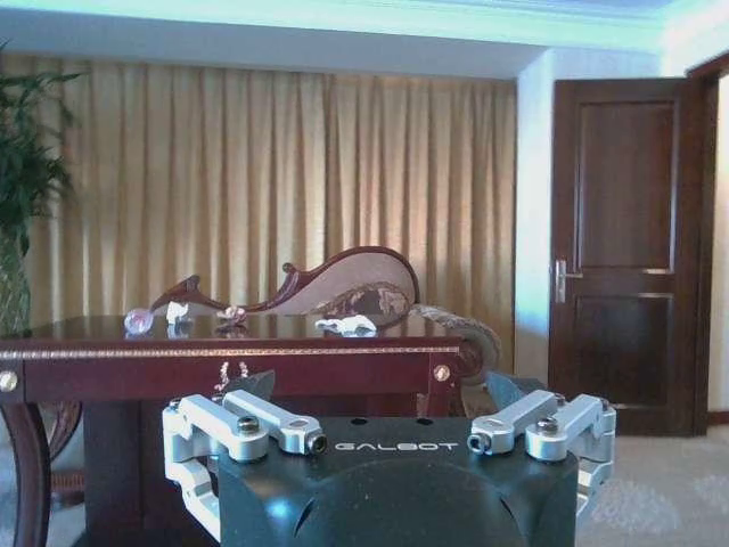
[request] In this picture, how far from the camera is the point at (335, 55)? Roughly is fine. Don't use digits.
[reply] Two hundred eighty-seven centimetres
[request] How far are the point at (117, 514) and the point at (96, 215) from each other? Roughly is fine. Don't use digits.
[reply] Two hundred twenty-four centimetres
[request] How far back from the lens is the point at (153, 414)? Roughly is fine. Don't use digits.
[reply] One hundred fifty centimetres
